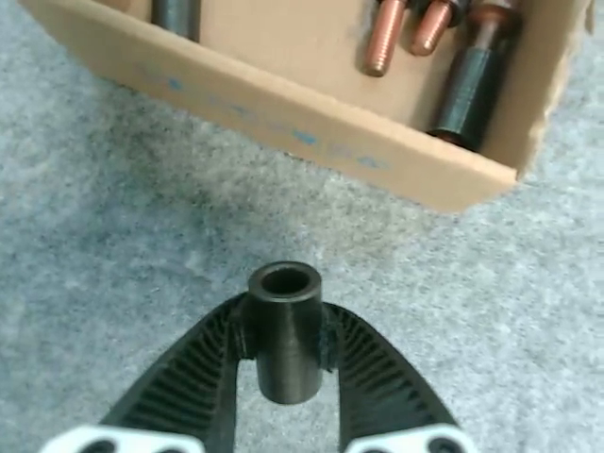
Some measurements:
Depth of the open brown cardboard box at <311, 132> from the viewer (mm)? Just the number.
132

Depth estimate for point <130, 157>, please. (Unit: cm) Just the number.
16.4

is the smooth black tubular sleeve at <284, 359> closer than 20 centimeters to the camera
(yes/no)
Yes

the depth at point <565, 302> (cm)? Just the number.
16.1

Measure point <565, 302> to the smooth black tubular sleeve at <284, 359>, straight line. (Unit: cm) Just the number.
11.3

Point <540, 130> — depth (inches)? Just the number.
4.6

